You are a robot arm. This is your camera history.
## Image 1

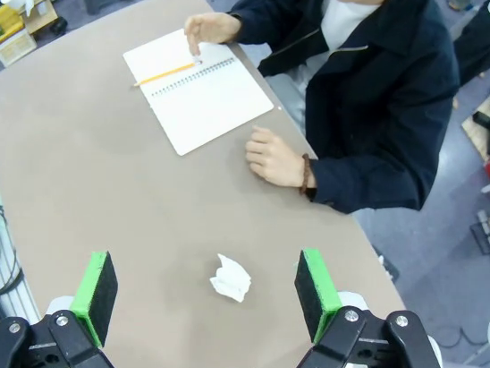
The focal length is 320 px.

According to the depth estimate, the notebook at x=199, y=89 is 25 in from the camera.
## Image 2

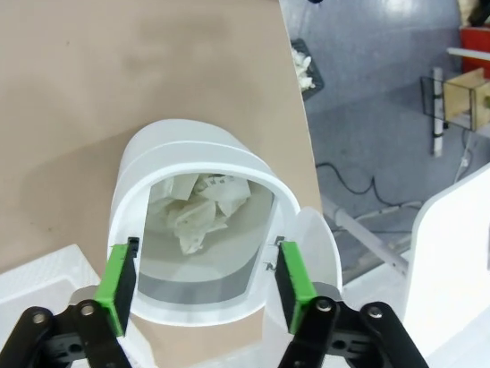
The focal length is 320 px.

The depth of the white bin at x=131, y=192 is 7 in.
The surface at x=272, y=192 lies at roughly 9 in from the camera.
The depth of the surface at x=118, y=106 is 11 in.
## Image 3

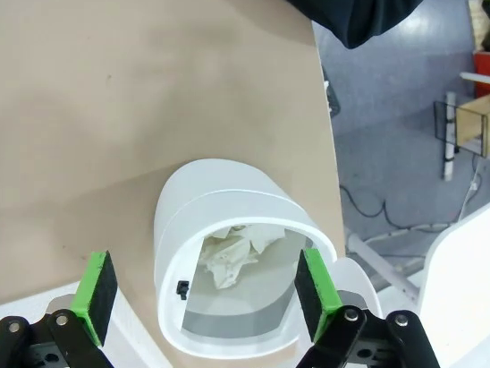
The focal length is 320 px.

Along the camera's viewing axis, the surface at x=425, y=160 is 62 in out.
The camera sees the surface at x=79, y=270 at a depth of 13 in.
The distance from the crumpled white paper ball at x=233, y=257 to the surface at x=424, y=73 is 60 in.
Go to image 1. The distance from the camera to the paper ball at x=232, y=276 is 21 in.
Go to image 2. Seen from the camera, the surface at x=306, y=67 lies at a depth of 46 in.
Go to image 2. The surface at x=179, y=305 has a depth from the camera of 9 in.
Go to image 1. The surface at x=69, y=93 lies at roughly 24 in from the camera.
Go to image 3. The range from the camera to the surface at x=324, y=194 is 15 in.
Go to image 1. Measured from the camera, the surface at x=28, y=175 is 21 in away.
